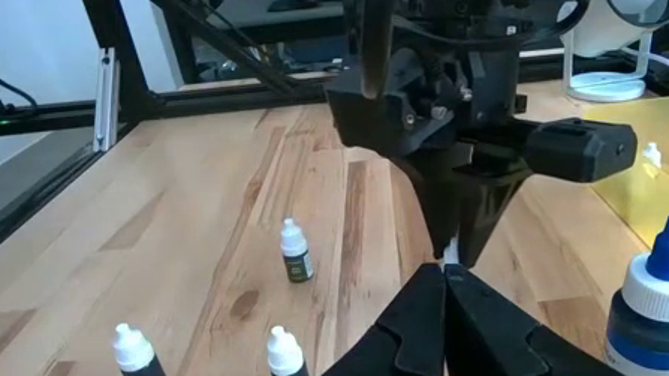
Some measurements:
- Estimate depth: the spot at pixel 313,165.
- ~54.3 cm
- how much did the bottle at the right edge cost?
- Can't tell from the photo
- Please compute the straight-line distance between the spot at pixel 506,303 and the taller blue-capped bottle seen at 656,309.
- ~12.9 cm
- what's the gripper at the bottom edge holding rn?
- Can't tell, its fingertips look closed with nothing clearly in them
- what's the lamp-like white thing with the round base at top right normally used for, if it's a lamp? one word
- Lighting
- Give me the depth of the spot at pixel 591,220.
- ~37.0 cm
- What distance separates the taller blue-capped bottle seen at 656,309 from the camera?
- ~16.7 cm
